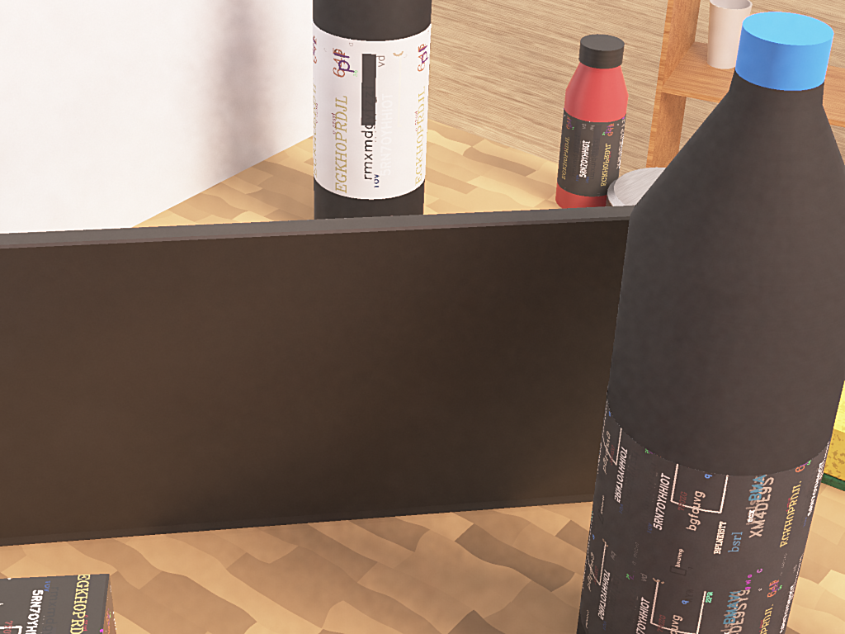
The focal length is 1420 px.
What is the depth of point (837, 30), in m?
3.32
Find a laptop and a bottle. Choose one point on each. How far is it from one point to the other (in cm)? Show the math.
Laptop: pixel (303, 370), depth ≈ 62.6 cm
Bottle: pixel (592, 124), depth ≈ 97.5 cm
Offset in the image plane ≈ 23.0 cm
Depth offset = 97.5 - 62.6 = 34.9 cm
Straight-line distance = √(offset in the image plane² + depth offset²) = √(23.0² + 34.9²) = 41.8 cm
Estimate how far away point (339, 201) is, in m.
0.94
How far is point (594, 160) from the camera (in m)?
0.99
